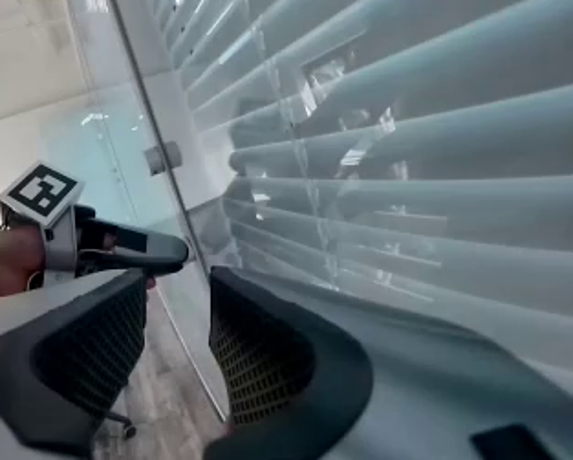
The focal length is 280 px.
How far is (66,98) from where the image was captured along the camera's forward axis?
310.1 centimetres

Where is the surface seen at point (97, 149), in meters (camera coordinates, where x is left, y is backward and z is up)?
(2.925, -3.543, 1.146)

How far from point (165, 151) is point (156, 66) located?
0.09m

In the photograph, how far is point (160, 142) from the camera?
0.821 feet

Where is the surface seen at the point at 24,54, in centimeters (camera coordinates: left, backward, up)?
(406.2, -242.5, 262.0)

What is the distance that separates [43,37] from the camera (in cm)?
233.1

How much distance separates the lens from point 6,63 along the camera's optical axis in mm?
2327

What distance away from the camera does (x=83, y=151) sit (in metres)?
3.41

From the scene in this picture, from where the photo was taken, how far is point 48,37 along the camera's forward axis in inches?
95.67

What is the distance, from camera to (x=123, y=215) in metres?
3.96

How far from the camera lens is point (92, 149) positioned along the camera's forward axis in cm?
349.1

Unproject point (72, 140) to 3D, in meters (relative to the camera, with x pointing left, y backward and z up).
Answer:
(3.286, -3.276, 1.244)

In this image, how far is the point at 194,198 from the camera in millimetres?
272
